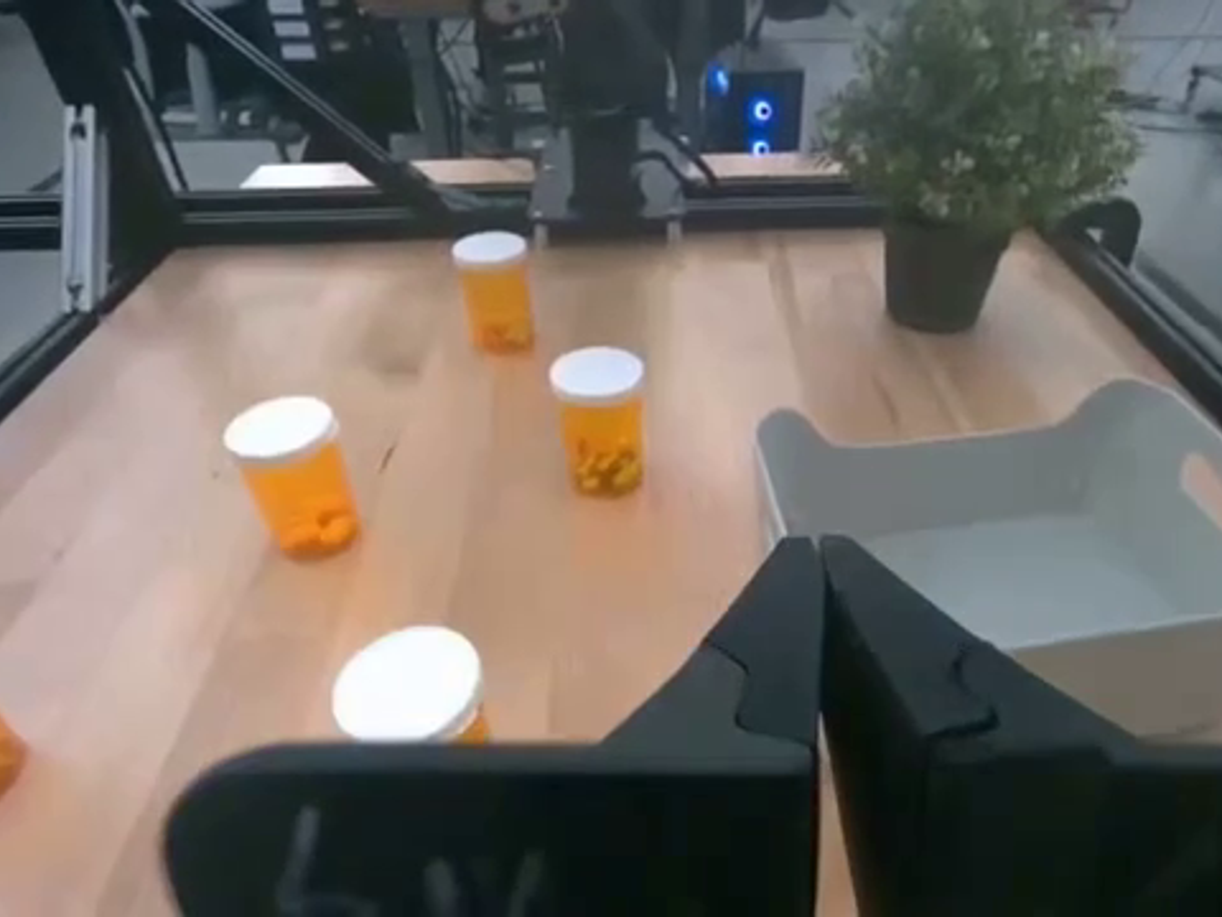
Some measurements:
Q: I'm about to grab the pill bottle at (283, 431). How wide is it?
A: about 4.0 cm
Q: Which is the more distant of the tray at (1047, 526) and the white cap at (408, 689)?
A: the tray
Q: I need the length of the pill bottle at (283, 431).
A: about 7.5 cm
